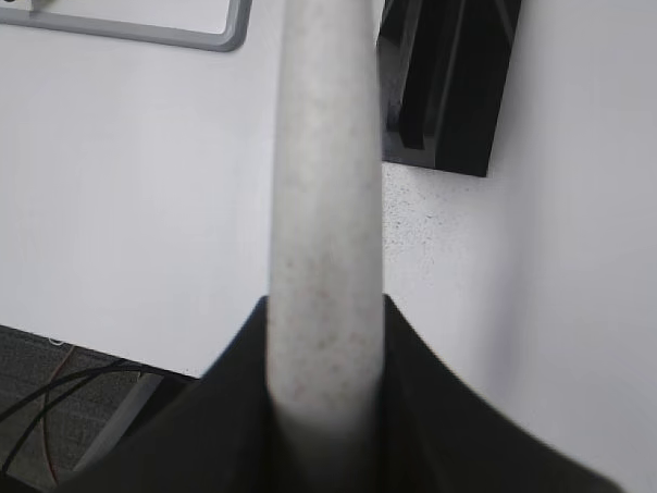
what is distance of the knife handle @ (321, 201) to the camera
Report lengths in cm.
8.8 centimetres.

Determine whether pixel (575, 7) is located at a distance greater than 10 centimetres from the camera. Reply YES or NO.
YES.

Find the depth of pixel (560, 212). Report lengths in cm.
30.4 centimetres.

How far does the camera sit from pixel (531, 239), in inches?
12.1 inches.

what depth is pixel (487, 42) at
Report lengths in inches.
11.9 inches.

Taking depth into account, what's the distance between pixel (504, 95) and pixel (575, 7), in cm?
6.1 centimetres.

